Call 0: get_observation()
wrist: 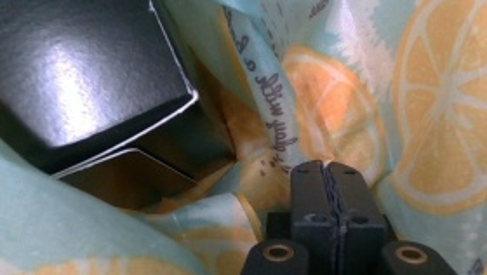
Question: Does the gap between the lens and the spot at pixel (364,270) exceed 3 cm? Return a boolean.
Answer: True

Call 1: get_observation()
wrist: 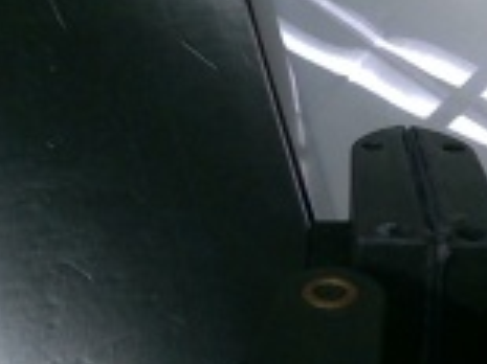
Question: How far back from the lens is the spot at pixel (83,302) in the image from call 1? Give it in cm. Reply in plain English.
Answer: The camera is 11.1 cm from the spot at pixel (83,302) in the image from call 1.

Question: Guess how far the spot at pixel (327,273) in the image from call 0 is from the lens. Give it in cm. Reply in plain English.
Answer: Roughly 7.2 cm.

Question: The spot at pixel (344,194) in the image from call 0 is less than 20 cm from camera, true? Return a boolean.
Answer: True

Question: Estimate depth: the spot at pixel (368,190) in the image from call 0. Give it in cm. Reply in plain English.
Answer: I'd estimate 8.0 cm.

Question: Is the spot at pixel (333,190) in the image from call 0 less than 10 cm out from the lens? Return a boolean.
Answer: True

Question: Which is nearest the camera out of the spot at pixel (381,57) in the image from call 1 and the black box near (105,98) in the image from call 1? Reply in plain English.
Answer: The black box near (105,98) in the image from call 1, I think.

